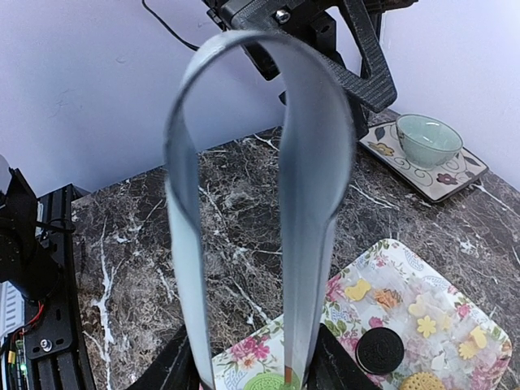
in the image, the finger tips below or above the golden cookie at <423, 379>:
above
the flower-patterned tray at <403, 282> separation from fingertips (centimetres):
23.5
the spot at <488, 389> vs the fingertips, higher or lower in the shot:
lower
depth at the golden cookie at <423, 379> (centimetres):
17.6
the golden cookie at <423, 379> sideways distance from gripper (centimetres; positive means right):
+15.1
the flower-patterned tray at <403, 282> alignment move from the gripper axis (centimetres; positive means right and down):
[+16.1, +10.8]
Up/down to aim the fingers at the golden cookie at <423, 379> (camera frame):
down
